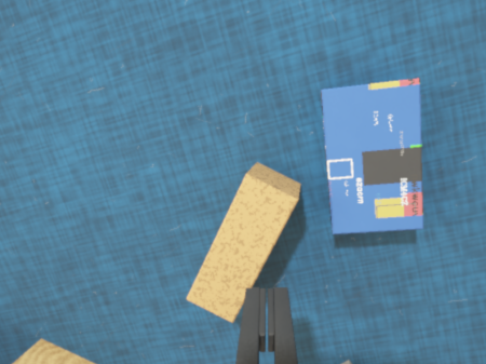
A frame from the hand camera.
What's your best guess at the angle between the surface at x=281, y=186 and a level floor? 89°
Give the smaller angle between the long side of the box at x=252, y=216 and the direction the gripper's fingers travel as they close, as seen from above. 64°
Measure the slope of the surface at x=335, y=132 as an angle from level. 0°
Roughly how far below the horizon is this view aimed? 73°
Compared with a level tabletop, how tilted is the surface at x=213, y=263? 1°
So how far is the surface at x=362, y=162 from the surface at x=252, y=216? 6 centimeters
